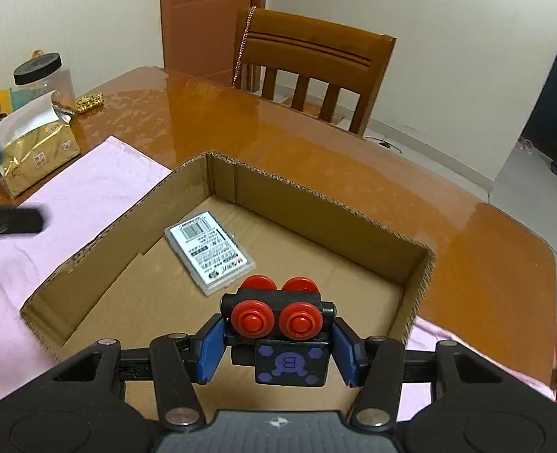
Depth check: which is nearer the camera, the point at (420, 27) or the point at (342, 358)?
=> The point at (342, 358).
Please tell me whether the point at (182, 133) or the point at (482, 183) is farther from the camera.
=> Probably the point at (482, 183).
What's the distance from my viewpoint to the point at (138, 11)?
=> About 114.6 centimeters from the camera.
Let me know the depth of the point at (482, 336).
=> 29.2 centimeters.
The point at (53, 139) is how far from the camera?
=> 38.9 centimeters.
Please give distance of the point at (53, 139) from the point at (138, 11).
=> Somewhere around 118.8 centimeters.
